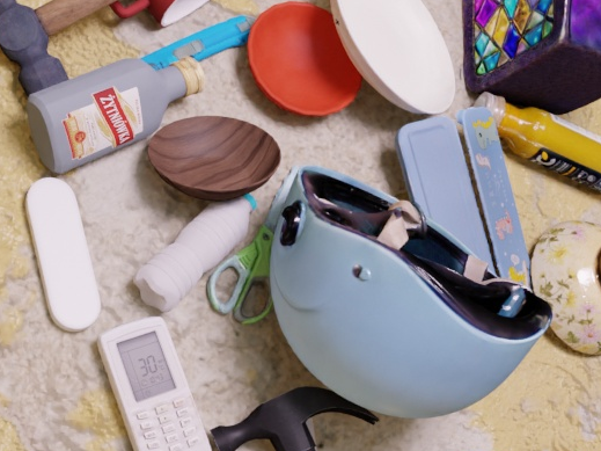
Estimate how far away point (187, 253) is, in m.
0.917
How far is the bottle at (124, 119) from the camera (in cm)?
94.1
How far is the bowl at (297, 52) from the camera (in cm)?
104.3
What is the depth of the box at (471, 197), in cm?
104.1
